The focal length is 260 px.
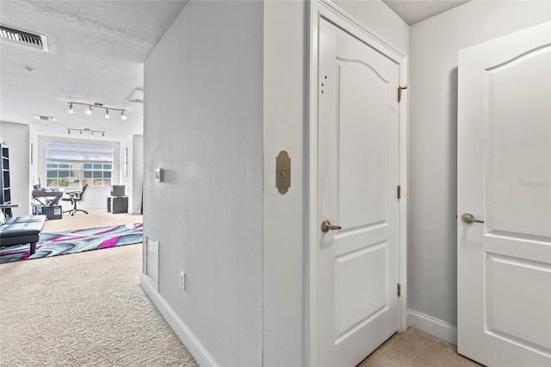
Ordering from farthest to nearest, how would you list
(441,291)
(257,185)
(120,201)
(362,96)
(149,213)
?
(120,201) > (149,213) > (441,291) > (362,96) > (257,185)

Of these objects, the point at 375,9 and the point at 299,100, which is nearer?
the point at 299,100

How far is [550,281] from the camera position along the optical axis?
1.46 metres

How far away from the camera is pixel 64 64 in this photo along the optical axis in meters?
2.83

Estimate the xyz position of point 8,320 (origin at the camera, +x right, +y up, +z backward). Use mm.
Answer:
(-2221, -1134, -2191)

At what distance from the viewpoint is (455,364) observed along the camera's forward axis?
1.68 meters

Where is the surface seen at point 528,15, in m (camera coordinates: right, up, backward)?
(1.54, 1.02, -1.60)

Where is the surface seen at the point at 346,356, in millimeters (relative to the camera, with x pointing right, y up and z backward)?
(422, -1025, -1565)

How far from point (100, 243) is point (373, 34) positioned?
5.09 metres

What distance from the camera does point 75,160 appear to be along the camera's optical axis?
8.77m

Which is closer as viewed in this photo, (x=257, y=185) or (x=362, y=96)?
(x=257, y=185)

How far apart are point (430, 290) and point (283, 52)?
2.00 metres

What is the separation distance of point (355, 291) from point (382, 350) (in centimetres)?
56

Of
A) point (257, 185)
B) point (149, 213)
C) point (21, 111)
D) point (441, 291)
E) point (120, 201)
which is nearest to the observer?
point (257, 185)

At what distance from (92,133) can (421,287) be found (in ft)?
29.0

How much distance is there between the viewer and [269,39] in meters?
1.17

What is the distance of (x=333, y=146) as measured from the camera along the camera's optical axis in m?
1.46

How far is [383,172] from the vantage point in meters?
1.84

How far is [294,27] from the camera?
1.27m

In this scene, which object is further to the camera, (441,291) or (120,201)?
(120,201)

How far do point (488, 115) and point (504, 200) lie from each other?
544mm

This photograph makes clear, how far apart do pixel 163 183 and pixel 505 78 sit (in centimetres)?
256

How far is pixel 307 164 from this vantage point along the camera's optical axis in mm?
1307
